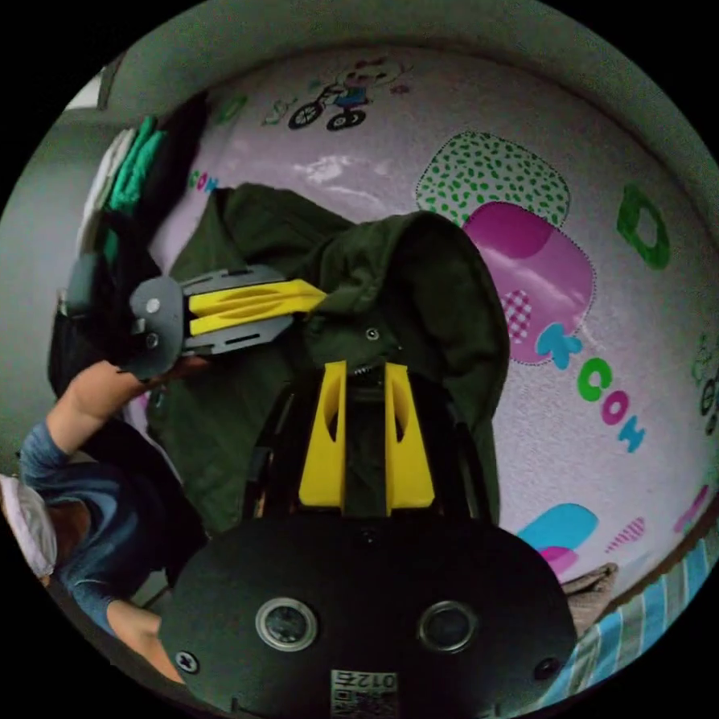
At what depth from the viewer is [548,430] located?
0.13m

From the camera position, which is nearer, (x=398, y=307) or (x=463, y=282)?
(x=463, y=282)

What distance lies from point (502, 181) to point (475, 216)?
40mm

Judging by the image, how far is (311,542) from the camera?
1.64 inches

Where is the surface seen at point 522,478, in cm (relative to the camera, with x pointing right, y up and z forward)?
(13.8, -10.2, 14.4)

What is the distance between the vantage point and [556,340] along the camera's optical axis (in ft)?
0.40

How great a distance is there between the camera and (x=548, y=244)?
11.1cm

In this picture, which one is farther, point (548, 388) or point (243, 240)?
point (243, 240)

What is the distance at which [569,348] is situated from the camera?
0.12m

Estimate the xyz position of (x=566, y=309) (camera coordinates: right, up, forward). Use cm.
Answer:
(14.4, 3.6, 11.4)

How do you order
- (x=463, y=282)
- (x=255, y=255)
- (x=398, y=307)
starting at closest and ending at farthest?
1. (x=463, y=282)
2. (x=398, y=307)
3. (x=255, y=255)

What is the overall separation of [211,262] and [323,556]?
260 mm

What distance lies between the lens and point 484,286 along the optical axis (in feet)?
0.33

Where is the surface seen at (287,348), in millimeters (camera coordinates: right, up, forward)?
(-57, 9, 172)

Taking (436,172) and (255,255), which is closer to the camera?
(436,172)

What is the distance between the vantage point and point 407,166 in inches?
5.39

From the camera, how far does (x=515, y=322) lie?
0.13m

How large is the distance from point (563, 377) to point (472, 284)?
0.343 feet

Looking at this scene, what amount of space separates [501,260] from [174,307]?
0.743ft

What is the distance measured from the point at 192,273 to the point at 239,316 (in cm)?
14.1

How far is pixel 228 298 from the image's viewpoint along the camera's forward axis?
0.14m

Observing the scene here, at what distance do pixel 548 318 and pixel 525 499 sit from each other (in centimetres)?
15.9

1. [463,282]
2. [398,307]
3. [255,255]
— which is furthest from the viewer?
[255,255]
